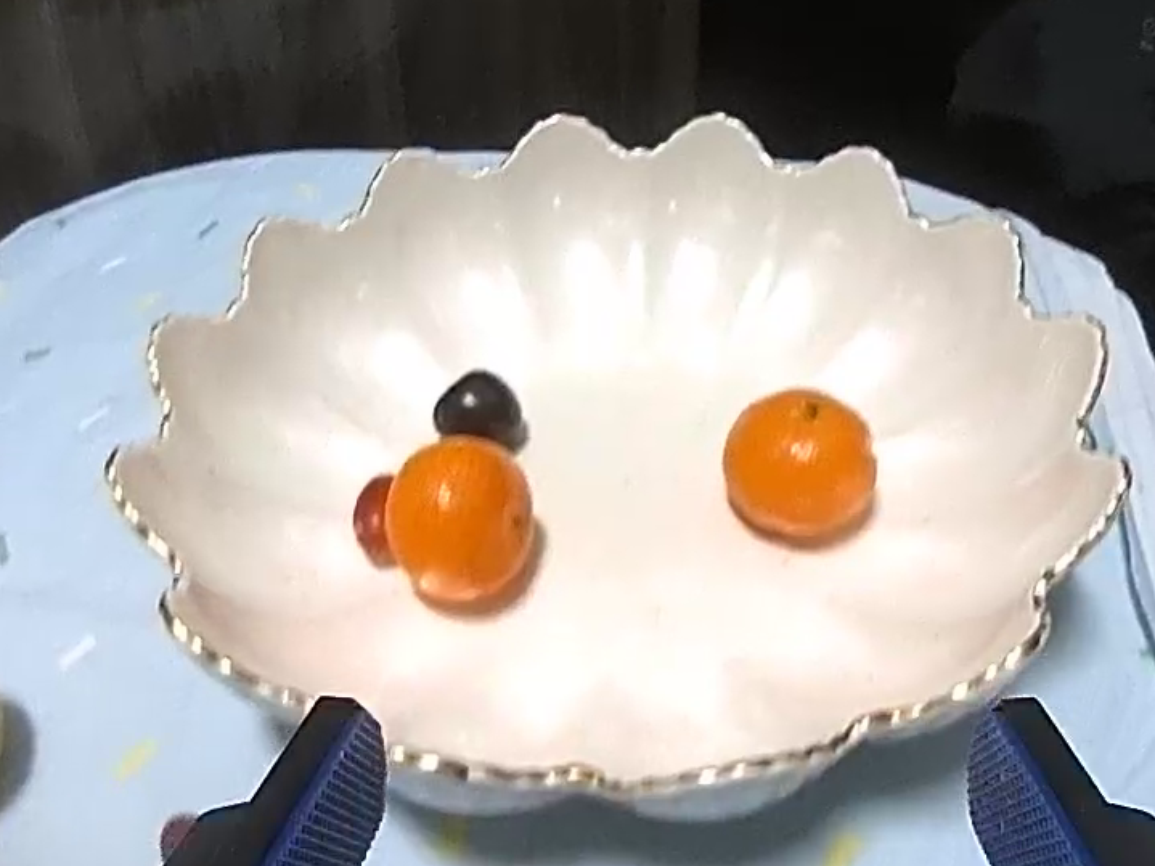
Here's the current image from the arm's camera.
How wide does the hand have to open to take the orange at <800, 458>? Approximately 45mm.
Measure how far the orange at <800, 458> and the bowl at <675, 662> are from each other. Approximately 68mm.
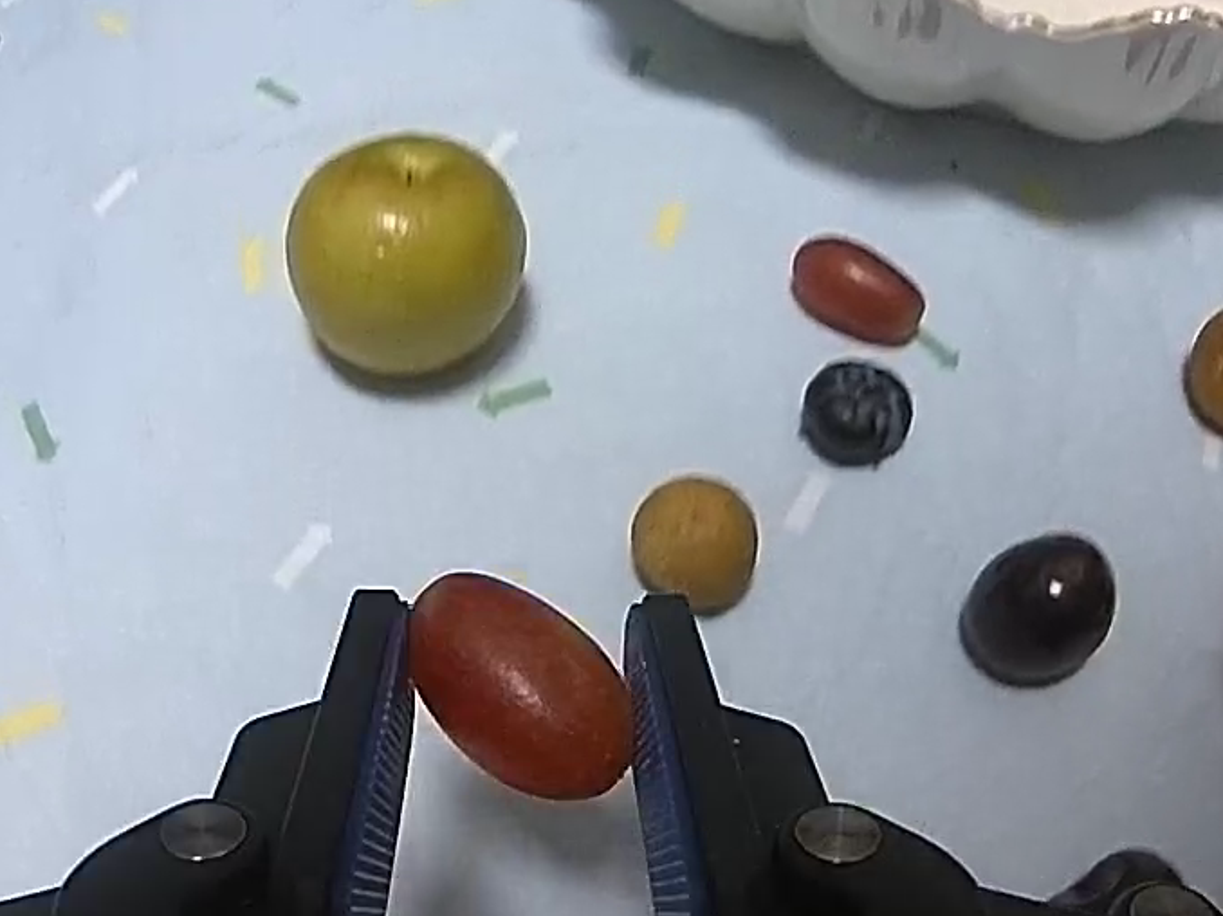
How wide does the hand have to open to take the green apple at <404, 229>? Approximately 45mm.
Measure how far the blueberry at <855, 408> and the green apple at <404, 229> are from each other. Approximately 92mm.
